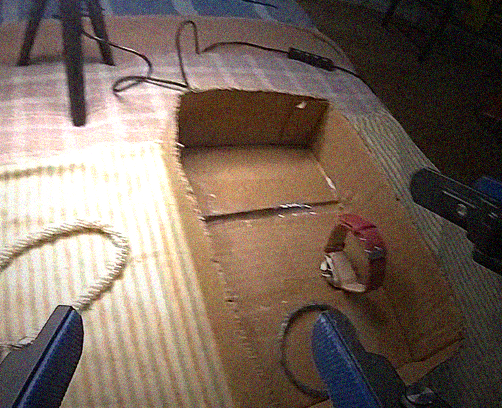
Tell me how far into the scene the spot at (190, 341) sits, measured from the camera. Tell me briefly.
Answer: 248 mm from the camera.
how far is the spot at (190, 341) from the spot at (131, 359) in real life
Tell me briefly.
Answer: My estimate is 42 mm.
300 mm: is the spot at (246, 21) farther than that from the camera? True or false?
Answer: True.
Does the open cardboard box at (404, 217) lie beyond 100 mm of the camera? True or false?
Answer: True.
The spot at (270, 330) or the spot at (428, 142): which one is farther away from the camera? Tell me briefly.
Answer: the spot at (428, 142)
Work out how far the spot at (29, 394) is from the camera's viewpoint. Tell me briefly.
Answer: Estimated at 69 mm.
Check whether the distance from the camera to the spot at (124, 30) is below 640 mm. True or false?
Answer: True.
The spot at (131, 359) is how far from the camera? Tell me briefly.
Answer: Roughly 227 mm.
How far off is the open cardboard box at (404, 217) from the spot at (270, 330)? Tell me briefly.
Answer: About 142 mm apart.
